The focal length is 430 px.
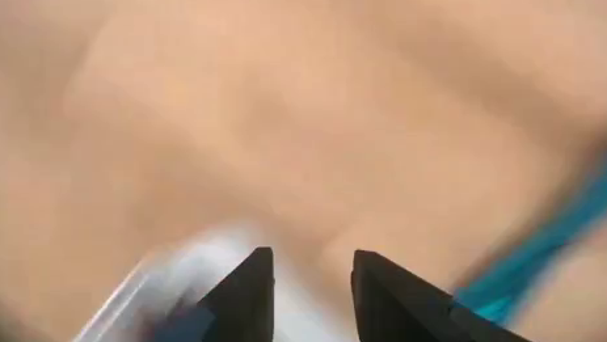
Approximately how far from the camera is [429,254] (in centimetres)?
24.5

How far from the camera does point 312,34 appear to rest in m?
0.234

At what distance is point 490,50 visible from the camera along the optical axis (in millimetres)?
221

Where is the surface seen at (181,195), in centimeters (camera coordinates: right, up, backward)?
(-7.8, -1.6, -26.6)

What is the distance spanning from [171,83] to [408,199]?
156 mm

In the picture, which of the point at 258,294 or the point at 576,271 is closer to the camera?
the point at 258,294

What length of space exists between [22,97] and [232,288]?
0.272 m

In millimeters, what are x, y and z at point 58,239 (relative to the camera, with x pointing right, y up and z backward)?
(-175, -49, -289)

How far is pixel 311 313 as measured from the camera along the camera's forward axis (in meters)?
0.262

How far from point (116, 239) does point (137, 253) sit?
1.8 cm

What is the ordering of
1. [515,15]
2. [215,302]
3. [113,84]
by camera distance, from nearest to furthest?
[215,302], [515,15], [113,84]

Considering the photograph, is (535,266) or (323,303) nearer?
(535,266)

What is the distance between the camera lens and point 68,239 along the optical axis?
0.943ft

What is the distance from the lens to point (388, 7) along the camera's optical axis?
8.88 inches

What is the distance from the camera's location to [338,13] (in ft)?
0.755

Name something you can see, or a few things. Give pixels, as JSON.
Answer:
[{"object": "teal cable", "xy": [595, 207]}]

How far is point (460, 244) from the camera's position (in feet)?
0.789

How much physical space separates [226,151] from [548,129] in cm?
17.5
